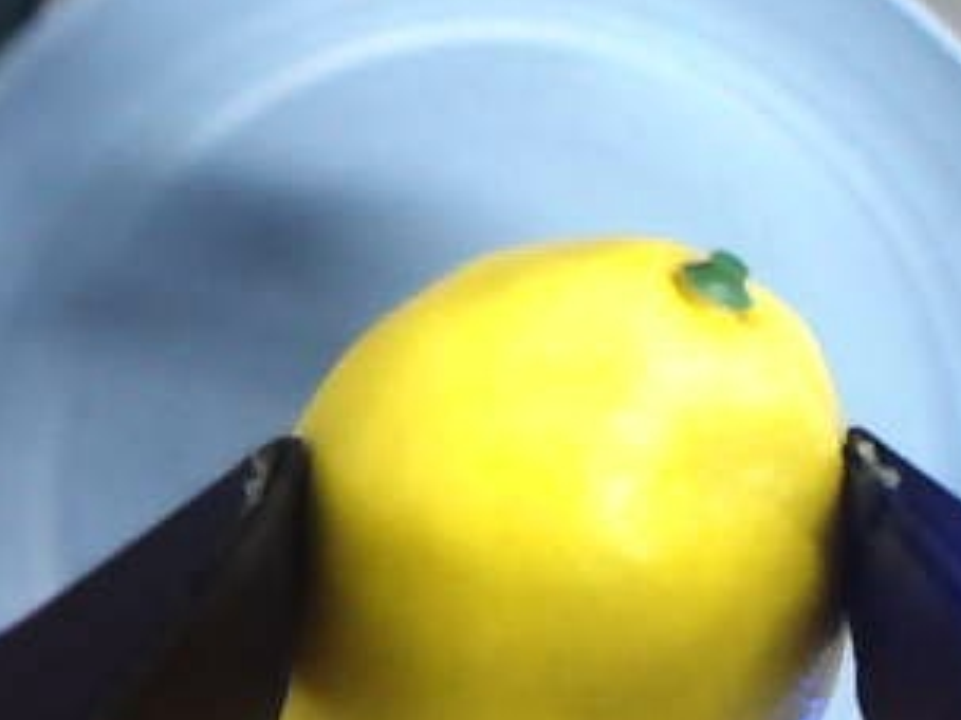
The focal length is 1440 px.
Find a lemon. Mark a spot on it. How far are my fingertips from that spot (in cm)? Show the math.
Where the fingertips would meet: at (581, 538), depth ~ 12.3 cm
Lemon: at (562, 674), depth ~ 11.0 cm
Forward = object depth - fingertip depth = 11.0 - 12.3 = -1.3 cm
Right of the fingertips ~ -0.2 cm
Down from the fingertips ~ 0.7 cm
Total distance = sqrt(forward**2 + right**2 + down**2) = sqrt((-1.3)**2 + (-0.2)**2 + 0.7**2) = 1.5 cm
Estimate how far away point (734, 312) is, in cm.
12.3
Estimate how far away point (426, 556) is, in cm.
11.1
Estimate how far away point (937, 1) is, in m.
0.381
